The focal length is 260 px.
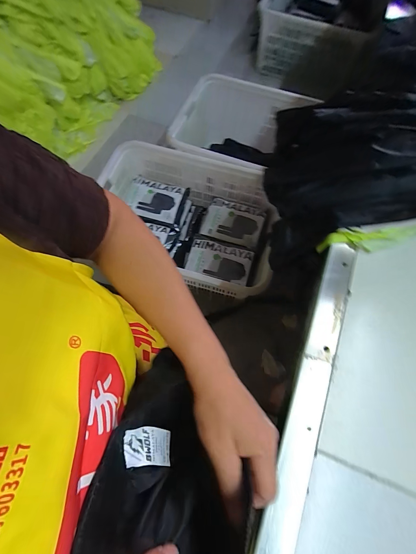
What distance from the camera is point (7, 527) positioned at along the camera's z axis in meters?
0.13

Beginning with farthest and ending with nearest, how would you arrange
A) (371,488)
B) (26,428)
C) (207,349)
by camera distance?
(371,488) → (207,349) → (26,428)

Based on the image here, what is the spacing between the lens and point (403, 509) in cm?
36.3

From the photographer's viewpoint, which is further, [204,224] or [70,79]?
[70,79]

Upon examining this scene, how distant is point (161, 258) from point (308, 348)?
30.7cm

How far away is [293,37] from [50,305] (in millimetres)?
2827

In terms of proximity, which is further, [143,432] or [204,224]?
[204,224]

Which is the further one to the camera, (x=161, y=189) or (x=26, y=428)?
(x=161, y=189)

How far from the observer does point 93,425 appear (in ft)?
0.61

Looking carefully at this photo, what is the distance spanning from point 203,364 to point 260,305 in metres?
1.11

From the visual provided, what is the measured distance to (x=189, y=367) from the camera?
246mm

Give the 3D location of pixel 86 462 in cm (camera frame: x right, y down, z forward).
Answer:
(-8.4, 12.8, 17.7)

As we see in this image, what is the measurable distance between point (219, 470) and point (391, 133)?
2.248 ft

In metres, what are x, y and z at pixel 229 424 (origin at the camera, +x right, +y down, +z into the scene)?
(0.018, 0.124, 0.216)

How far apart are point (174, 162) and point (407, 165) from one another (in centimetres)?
91.1

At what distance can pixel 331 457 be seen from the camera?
1.243 ft

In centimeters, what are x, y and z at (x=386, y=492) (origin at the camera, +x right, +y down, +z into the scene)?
(25.5, 30.8, 36.5)

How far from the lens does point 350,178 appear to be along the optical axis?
535 millimetres

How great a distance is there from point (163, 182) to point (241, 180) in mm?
395

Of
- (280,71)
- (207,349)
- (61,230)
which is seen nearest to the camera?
(61,230)

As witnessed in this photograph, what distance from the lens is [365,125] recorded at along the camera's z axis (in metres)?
0.56

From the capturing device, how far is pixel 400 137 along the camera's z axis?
531mm

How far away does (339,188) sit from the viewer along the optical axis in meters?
0.53
